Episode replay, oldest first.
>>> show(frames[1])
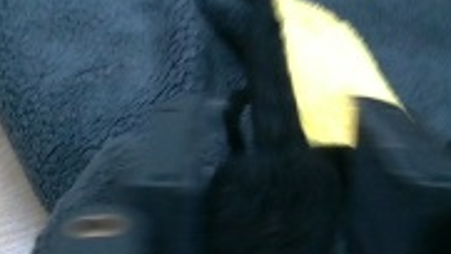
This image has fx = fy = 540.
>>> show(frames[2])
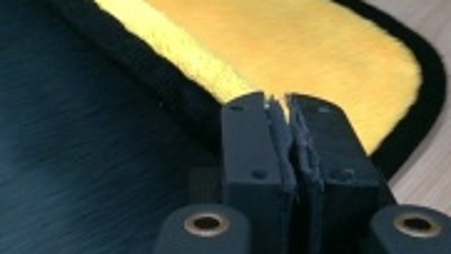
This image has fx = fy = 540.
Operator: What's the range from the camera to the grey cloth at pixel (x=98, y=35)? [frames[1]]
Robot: 6.5 inches
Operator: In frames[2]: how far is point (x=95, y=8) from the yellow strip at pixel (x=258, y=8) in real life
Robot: 3.0 inches
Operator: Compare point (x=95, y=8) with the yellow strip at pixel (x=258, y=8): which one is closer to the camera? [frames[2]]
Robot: point (x=95, y=8)
